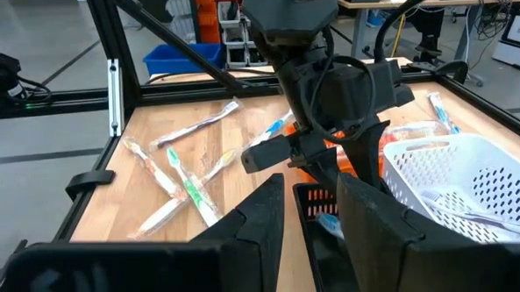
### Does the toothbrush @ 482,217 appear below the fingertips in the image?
yes

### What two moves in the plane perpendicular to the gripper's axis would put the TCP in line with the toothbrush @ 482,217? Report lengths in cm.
right: 20.7 cm, down: 13.5 cm

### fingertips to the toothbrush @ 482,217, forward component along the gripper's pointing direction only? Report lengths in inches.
6.2 in

